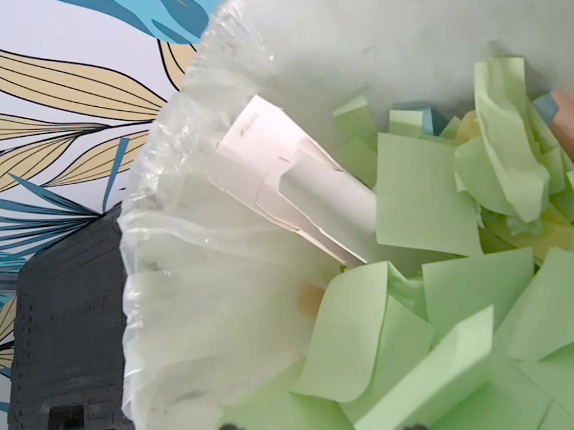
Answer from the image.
Prompt: closer to camera: point (353, 126) or point (380, 292)? Reply in plain English.
Response: The closer one is point (380, 292).

Prompt: closer to camera: point (191, 16) or point (166, 341)? Reply in plain English.
Response: The closer one is point (166, 341).

Prompt: What depth does the camera see point (420, 60) at (mm)? Reply in plain English.
Response: It's about 217 mm away.

